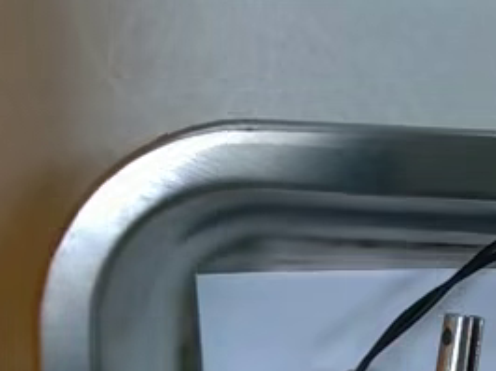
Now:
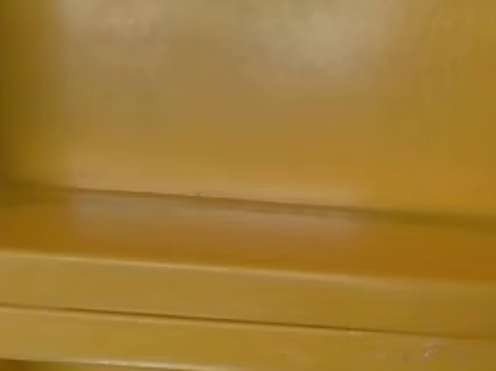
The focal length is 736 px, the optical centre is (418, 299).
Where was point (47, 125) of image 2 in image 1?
out of view
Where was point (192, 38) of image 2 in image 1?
out of view
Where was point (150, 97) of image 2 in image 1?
out of view
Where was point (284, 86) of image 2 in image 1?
out of view
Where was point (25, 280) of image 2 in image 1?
out of view
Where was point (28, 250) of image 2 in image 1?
out of view
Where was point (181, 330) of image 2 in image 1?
out of view
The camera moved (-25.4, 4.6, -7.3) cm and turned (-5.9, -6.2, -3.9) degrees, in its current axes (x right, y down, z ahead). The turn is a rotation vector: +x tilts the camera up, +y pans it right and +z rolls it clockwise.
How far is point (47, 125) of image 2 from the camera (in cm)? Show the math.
Match in image 1: out of view, so can't triangulate
Depth by eye ~ 24.0 cm
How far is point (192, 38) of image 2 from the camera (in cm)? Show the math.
Match in image 1: out of view, so can't triangulate
Depth by eye ~ 23.2 cm
